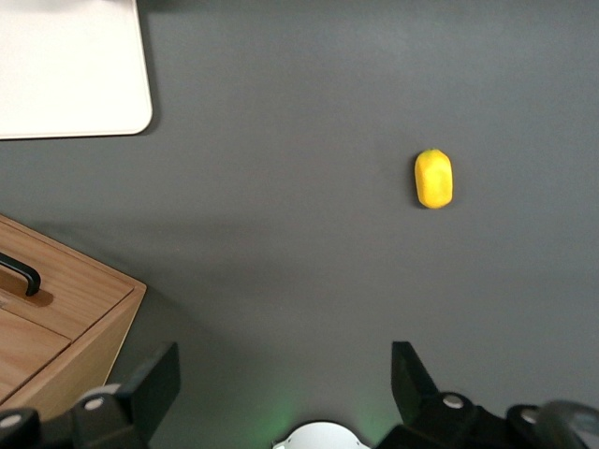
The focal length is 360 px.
Query: Who is nearer to the camera, pixel (226, 379) or the tray seen at (65, 65)?
Result: tray seen at (65, 65)
Query: Camera-wise, pixel (328, 387) or pixel (43, 357), which is closer?
Result: pixel (43, 357)
Query: Between the tray seen at (65, 65) and pixel (27, 73), what's the distance? Give it in m.
Result: 0.057
Query: Is pixel (27, 73) more than 0.7 m from where the picture was taken? Reply YES or NO.
Result: NO
Query: Measure pixel (226, 379) to pixel (328, 387), straight line. Give it in m.
Result: 0.180
Query: What depth does the camera see pixel (160, 260) at? Give it in m.
Result: 0.570
Query: What's the distance between pixel (309, 158) and pixel (150, 148)? Give it in m.
Result: 0.230
